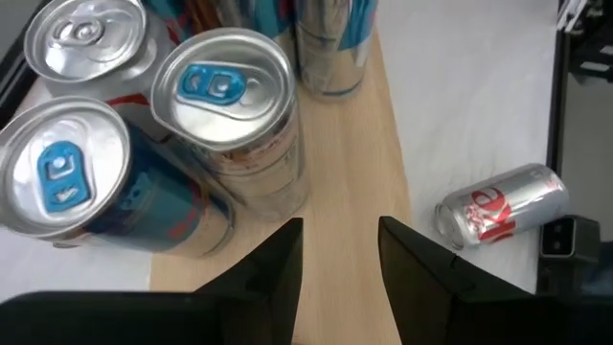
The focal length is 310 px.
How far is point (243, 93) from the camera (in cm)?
11.2
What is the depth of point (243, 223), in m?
0.233
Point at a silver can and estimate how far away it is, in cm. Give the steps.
Location: (518, 200)
Edge pixels: (491, 179), (511, 235)
Size in the image = √((511 − 491)² + (235 − 179)²) = 59 px
True size ≈ 6.1 cm
Depth = focal length × true size ÷ size in the image = 310 × 6.1 ÷ 59 = 32.1 cm
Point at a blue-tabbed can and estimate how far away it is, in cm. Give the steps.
Location: (97, 191)
Edge pixels: (110, 241), (121, 119)
Size in the image = √((121 − 110)² + (241 − 119)²) = 122 px
True size ≈ 4.5 cm
Depth = focal length × true size ÷ size in the image = 310 × 4.5 ÷ 122 = 11.4 cm
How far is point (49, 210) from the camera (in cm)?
10.2
